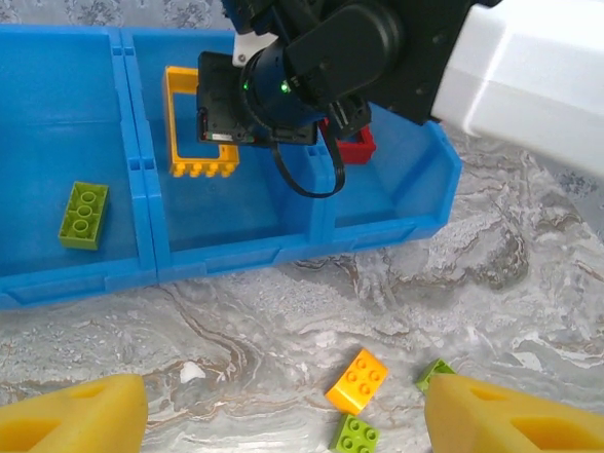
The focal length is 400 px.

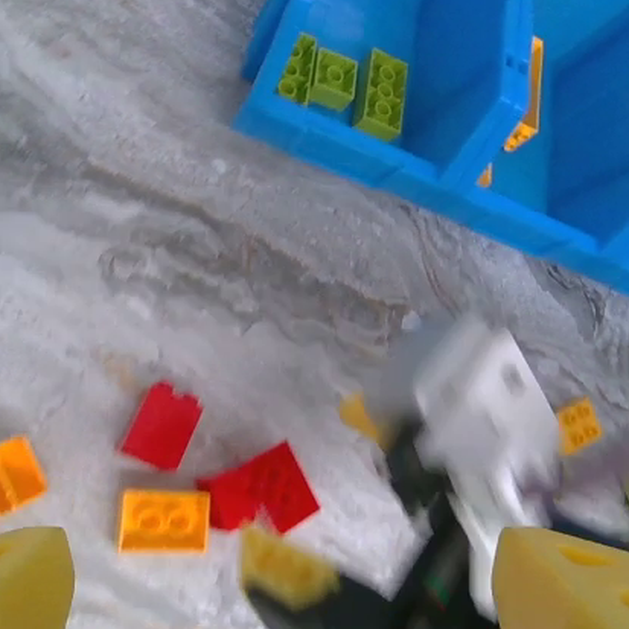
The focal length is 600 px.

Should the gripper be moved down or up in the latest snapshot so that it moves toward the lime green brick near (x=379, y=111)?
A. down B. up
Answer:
B.
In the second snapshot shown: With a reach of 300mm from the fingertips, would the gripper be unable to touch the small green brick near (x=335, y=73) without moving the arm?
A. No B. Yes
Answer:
B.
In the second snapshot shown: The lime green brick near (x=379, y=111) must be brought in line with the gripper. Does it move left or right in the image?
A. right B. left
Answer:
B.
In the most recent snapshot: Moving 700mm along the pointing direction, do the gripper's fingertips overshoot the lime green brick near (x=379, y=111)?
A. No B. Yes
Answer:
B.
